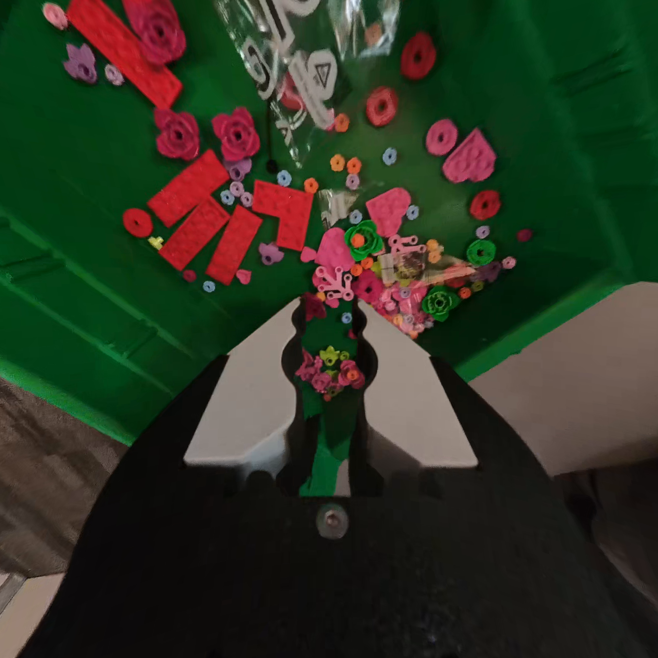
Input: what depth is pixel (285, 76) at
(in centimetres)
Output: ~12cm.
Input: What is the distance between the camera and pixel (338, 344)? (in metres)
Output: ~0.20m.
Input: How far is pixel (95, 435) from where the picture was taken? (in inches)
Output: ~49in.
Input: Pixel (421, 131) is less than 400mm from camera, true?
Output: Yes.
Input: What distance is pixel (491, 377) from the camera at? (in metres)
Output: ~0.23m.
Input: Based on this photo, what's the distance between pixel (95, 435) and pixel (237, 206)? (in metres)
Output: ~1.57m.
